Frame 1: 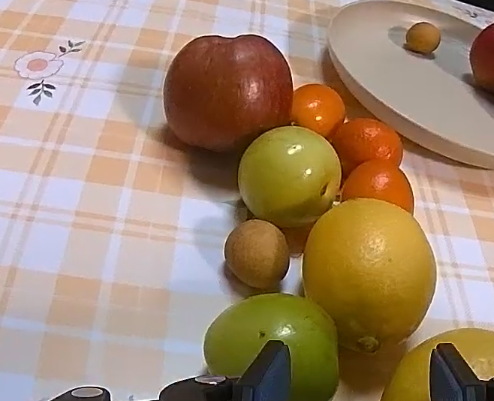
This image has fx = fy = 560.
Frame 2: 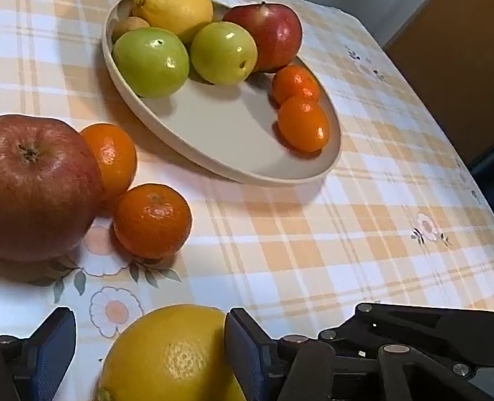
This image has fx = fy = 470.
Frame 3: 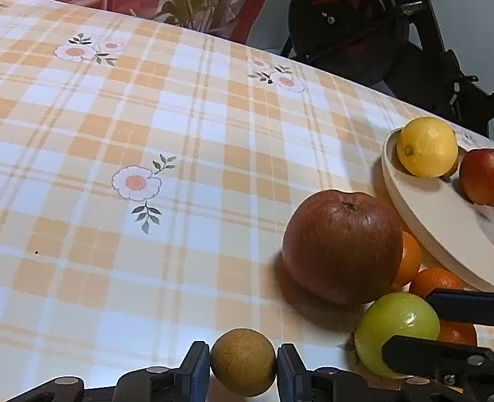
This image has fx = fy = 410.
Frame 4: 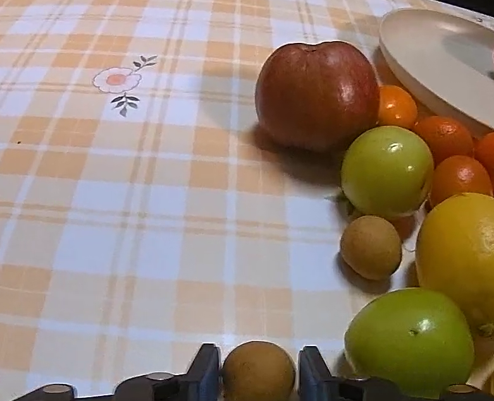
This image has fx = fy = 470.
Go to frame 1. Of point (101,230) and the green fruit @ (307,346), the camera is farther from point (101,230).
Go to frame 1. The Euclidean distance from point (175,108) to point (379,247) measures 124 mm.
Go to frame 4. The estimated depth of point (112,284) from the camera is 193 mm.
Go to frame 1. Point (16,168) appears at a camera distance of 265 mm.
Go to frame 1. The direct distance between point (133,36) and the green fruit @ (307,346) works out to 263 mm.
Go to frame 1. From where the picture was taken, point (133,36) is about 365 mm away.
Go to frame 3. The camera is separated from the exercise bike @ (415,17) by 1174 mm.
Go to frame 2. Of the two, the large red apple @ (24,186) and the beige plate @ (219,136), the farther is the beige plate.
